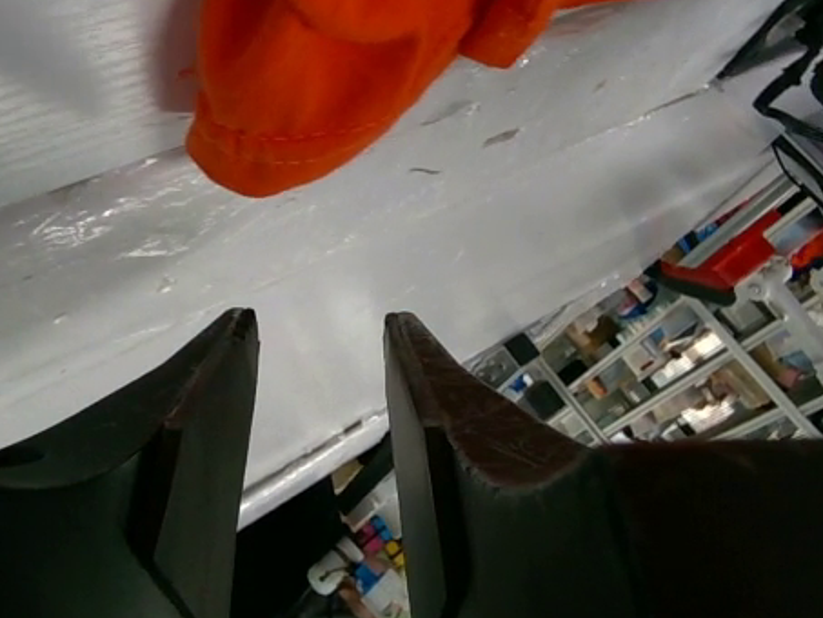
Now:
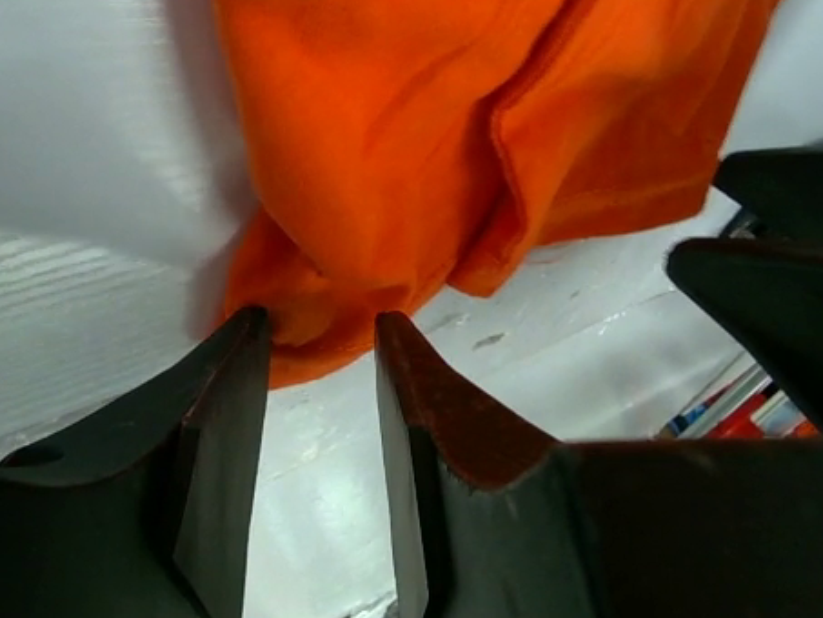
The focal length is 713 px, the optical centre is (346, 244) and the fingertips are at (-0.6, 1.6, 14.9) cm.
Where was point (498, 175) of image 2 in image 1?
out of view
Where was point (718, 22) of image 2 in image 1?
out of view
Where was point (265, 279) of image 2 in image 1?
[241, 44]
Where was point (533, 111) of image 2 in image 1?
out of view
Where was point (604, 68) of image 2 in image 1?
out of view
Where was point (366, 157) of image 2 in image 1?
out of view
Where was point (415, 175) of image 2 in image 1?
out of view
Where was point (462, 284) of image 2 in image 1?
[477, 52]
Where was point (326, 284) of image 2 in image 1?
[314, 41]
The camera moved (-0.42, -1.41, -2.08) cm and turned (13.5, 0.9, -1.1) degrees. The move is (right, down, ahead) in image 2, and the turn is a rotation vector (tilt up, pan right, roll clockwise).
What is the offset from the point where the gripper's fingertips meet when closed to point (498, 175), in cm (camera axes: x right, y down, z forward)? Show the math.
Match in image 1: out of view, so can't triangulate
Estimated depth ≈ 17.3 cm
Right of the camera = (x − centre x) × depth / focal length = (498 − 346) × 17.3 / 713 = 3.7 cm
Down from the camera = (y − centre y) × depth / focal length = (175 − 244) × 17.3 / 713 = -1.7 cm
From the fingertips = (right, down, depth) − fingertips = (3.7, -1.7, 17.3) − (-0.6, 1.6, 14.9) = (4.3, -3.3, 2.4) cm
Between the fingers? no
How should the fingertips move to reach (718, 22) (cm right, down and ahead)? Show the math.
Match in image 1: out of view, so can't triangulate
Estimated depth ≈ 17.5 cm
Right of the camera = (x − centre x) × depth / focal length = (718 − 346) × 17.5 / 713 = 9.1 cm
Down from the camera = (y − centre y) × depth / focal length = (22 − 244) × 17.5 / 713 = -5.4 cm
From the fingertips = (right, down, depth) − fingertips = (9.1, -5.4, 17.5) − (-0.6, 1.6, 14.9) = (9.7, -7.0, 2.6) cm
Between the fingers? no
